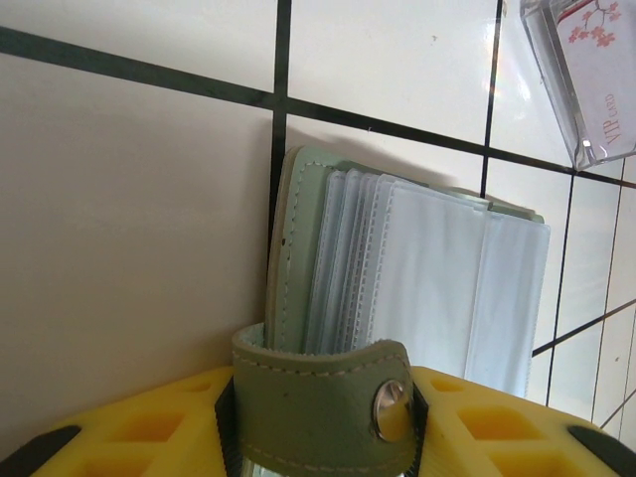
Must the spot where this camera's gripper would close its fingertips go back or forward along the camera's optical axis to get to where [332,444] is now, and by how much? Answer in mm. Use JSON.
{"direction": "back", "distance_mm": 25}

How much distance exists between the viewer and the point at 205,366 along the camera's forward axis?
0.089 meters

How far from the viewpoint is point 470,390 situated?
0.248ft

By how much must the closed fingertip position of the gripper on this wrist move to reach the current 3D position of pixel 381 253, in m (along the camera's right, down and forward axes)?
(0.016, -0.031, 0.011)

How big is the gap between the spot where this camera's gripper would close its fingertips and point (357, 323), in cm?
1.8

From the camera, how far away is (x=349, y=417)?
0.070 metres

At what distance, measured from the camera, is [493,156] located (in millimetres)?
161

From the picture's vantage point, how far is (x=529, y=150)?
18.2cm

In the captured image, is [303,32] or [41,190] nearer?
[41,190]

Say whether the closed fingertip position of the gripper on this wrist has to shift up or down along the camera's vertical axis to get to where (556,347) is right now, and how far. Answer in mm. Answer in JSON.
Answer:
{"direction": "down", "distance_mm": 30}

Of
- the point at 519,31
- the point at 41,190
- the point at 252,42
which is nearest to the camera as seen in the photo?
the point at 41,190

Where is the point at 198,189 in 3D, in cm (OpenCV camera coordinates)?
(-2.5, -1.1, 8.3)

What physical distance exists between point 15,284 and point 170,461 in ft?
0.129

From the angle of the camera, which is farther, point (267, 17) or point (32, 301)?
point (267, 17)

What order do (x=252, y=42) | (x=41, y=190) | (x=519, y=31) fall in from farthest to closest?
(x=519, y=31) > (x=252, y=42) > (x=41, y=190)

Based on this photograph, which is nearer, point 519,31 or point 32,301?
point 32,301

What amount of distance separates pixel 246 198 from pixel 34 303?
4.5cm

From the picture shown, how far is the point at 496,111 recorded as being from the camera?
15.9cm

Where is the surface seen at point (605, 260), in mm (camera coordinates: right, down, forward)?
(209, 14, 280)

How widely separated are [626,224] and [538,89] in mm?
198

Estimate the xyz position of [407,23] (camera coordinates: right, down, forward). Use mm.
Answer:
(28, -67, 119)

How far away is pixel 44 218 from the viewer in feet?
0.218

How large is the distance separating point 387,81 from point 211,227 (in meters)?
0.069

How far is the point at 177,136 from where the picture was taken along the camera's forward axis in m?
0.079

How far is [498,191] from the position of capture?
16.7cm
